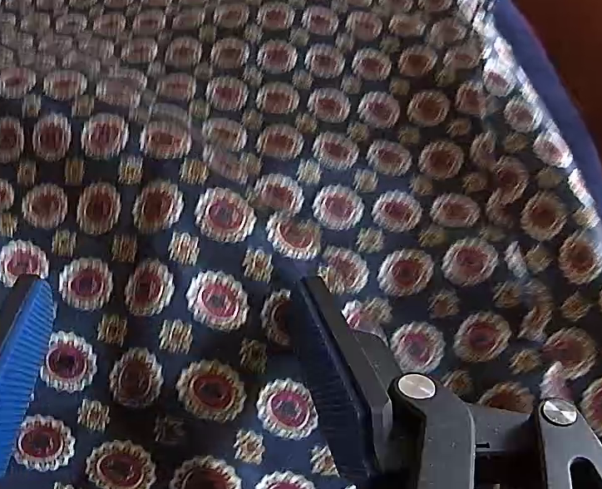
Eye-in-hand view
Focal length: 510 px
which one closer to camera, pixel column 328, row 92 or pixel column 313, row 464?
Pixel column 313, row 464
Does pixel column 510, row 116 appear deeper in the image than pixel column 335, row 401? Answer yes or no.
Yes
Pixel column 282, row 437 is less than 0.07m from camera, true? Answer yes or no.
No
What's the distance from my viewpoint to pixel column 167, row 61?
Approx. 0.216m
